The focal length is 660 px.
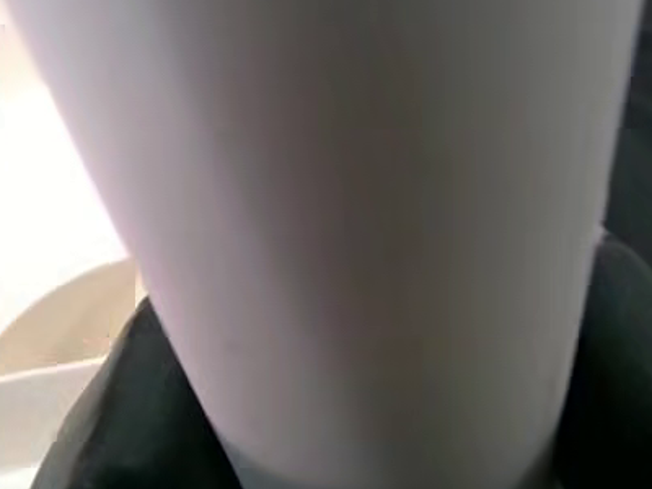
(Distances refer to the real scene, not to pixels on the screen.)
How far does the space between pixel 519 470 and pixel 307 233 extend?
0.096 ft

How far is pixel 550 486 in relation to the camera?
0.216 ft

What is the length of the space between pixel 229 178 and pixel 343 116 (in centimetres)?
1.1

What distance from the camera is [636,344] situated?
60mm

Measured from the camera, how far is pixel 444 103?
1.93 inches

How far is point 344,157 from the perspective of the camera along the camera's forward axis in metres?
0.051

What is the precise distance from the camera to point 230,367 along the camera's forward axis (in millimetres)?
57

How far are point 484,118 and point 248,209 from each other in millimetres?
20

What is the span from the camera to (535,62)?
4.9cm

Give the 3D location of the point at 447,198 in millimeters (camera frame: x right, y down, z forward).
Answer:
(10, -4, 54)

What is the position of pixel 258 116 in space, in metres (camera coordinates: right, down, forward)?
(-0.005, -0.010, 0.050)

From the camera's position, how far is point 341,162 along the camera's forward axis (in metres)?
0.052

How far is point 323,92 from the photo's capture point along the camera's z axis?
0.158 ft

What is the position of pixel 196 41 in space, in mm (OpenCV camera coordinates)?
(-9, -15, 46)

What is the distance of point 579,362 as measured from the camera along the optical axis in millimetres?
61
